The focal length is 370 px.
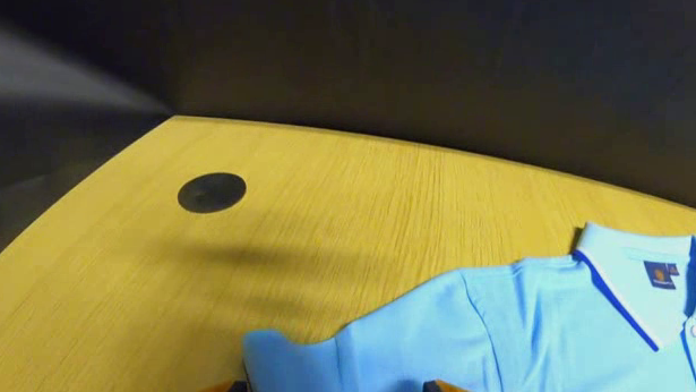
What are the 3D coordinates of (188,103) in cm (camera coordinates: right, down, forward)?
(-15.8, -10.8, 33.2)

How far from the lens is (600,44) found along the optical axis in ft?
0.624

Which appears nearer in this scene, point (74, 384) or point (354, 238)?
point (74, 384)

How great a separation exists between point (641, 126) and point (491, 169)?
0.150m

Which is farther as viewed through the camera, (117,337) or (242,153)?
(242,153)

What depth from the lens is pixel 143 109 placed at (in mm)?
335

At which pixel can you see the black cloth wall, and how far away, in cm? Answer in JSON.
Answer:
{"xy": [341, 5], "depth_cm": 22.2}

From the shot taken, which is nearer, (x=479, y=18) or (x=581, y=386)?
(x=581, y=386)

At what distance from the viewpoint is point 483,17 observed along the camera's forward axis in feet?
0.677

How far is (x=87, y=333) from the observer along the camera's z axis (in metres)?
0.147

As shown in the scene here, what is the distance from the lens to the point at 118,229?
0.702 feet

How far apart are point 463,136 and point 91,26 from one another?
361 mm

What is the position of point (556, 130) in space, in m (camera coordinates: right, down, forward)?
(0.175, -0.066, 0.270)

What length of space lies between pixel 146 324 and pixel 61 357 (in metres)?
0.060

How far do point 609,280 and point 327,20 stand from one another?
0.286 m

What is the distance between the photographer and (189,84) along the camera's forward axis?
0.310 meters

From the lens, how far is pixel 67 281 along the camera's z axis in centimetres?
17.2

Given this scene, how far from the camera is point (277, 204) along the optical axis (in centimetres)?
24.2
